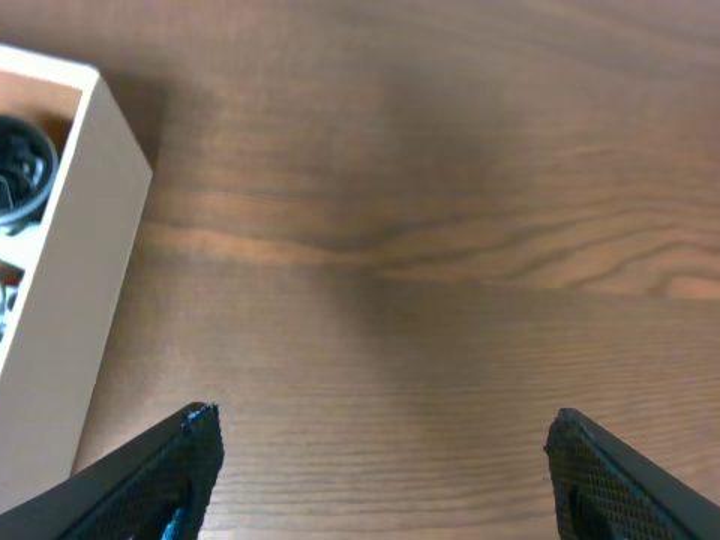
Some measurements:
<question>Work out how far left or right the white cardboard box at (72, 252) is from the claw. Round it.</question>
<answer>left by 5 in</answer>
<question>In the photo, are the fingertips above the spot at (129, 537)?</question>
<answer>yes</answer>
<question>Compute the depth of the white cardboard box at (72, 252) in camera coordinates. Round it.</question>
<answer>about 8 in</answer>
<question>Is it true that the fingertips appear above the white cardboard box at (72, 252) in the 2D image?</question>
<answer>no</answer>
